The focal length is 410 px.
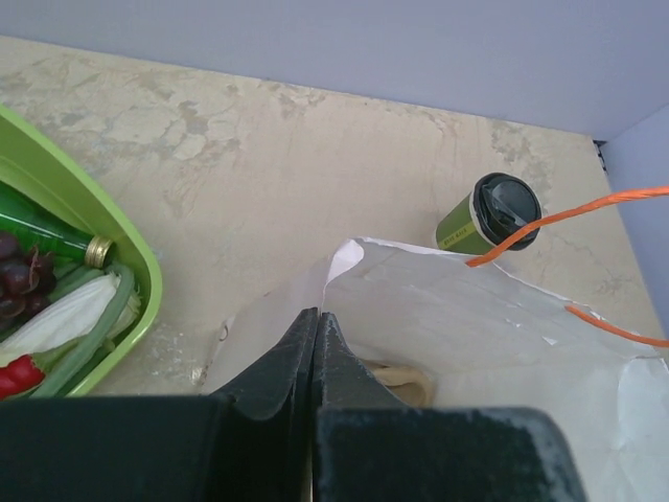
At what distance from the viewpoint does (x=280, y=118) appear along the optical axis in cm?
52.3

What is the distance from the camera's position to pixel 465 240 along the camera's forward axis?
18.55 inches

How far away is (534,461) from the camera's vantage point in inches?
1.20

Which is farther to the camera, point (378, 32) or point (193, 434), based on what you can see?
point (378, 32)

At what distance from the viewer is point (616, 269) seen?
2.153 ft

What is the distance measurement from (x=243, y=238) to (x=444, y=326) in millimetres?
255

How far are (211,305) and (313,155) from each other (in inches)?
9.05

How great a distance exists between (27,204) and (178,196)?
13.6 centimetres

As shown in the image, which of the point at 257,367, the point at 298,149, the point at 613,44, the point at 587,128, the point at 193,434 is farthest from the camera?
the point at 587,128

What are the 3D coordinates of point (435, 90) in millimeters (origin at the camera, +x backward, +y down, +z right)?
(-598, -241, 139)

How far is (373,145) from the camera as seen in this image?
563 millimetres

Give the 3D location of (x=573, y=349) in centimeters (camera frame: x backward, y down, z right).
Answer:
(-27.7, 6.5, 15.9)

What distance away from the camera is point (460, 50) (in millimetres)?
531

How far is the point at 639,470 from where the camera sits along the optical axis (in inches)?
9.57

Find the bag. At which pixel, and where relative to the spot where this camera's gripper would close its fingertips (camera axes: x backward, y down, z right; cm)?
(470, 325), offset (-13.0, 2.4, 9.7)

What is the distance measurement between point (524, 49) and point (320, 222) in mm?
363

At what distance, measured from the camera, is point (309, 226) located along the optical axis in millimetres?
485

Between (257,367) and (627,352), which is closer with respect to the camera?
(257,367)
